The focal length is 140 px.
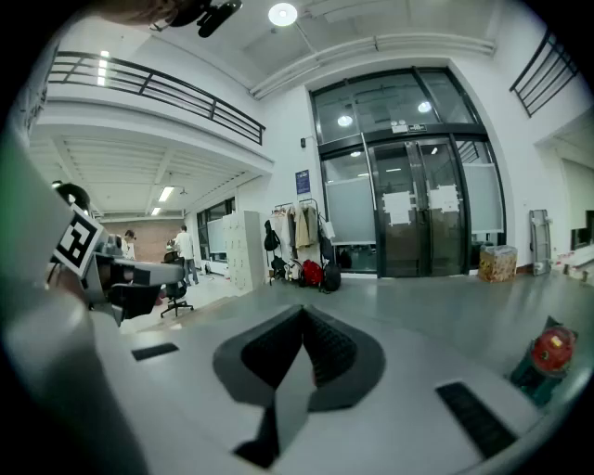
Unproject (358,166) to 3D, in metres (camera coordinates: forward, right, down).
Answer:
(2.493, 1.135, -1.348)

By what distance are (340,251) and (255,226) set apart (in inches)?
78.36

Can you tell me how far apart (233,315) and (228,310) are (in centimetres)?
21.3

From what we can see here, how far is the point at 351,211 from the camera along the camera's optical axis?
8.690 ft

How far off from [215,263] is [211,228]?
1444 millimetres

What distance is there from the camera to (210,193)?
14.384 feet

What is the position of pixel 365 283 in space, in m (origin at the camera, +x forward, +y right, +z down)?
(2.285, 1.135, 0.870)

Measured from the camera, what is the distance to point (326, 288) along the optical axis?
7.279ft

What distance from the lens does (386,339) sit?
37.92 inches

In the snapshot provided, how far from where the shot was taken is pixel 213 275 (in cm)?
455.5

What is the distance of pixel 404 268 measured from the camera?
219.8 centimetres

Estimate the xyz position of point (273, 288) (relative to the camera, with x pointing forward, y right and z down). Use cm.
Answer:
(248.4, -52.2, 101.8)

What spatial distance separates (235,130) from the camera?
2.345 metres

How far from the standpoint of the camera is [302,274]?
7.907 ft

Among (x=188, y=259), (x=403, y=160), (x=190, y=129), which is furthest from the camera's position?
(x=188, y=259)

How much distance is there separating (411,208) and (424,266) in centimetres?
108.4

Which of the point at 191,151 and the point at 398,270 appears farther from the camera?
the point at 398,270

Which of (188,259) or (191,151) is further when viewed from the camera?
(188,259)

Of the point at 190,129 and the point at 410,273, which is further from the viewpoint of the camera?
the point at 410,273

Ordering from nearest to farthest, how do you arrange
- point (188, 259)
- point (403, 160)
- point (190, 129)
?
point (190, 129) < point (403, 160) < point (188, 259)

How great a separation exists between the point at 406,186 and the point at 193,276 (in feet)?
18.993

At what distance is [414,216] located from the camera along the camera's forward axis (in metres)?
2.062

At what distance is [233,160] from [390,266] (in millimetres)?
3482
